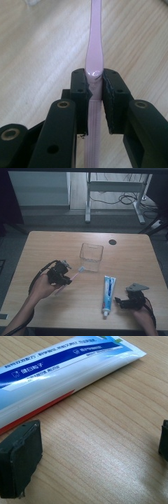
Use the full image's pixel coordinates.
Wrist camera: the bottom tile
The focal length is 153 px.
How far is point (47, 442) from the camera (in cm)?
10.7
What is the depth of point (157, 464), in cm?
9.9
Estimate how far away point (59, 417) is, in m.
0.117
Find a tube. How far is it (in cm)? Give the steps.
Position in the image: (44, 374)
Endpoints: (15, 361), (42, 410)
Span in the image = √((42 − 15)² + (410 − 361)²) = 56 px
Real span ≈ 3.7 cm
Distance from the camera = focal length × real span ÷ span in the image = 153 × 3.7 ÷ 56 = 10.1 cm
